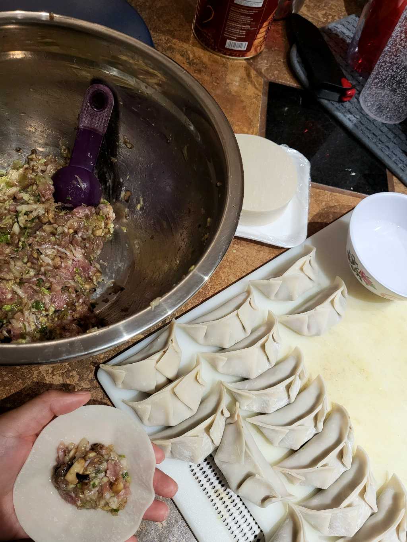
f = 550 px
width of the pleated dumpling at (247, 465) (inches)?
Around 1.3 in across.
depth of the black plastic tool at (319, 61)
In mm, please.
621 mm from the camera.
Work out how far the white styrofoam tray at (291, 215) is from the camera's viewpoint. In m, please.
It's about 0.539 m away.
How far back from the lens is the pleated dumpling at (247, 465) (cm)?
Its depth is about 42.9 cm.
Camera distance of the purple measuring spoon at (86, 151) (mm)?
Estimated at 464 mm.
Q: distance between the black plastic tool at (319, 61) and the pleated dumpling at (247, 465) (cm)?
About 44.5 cm.
